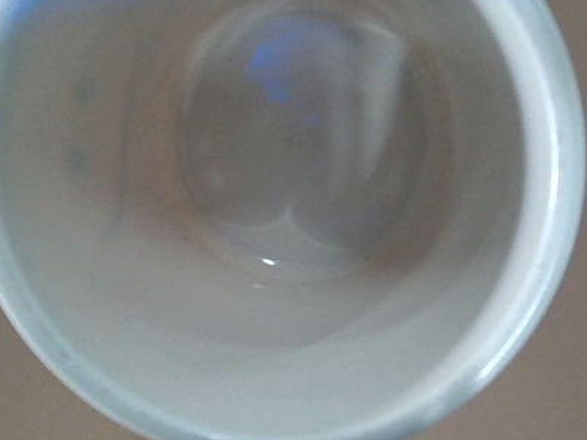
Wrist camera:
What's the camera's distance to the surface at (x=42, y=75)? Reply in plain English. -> Depth: 11 cm.
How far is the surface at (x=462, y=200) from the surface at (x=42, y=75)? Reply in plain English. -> 10 cm
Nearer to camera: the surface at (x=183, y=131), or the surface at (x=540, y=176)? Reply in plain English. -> The surface at (x=540, y=176).
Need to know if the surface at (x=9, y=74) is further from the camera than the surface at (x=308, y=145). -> no
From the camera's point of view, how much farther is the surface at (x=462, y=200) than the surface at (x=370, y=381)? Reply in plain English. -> It's 4 cm farther away.
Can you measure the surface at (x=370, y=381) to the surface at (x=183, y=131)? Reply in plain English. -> 10 cm or so.
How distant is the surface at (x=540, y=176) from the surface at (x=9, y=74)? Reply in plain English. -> Close to 9 cm.
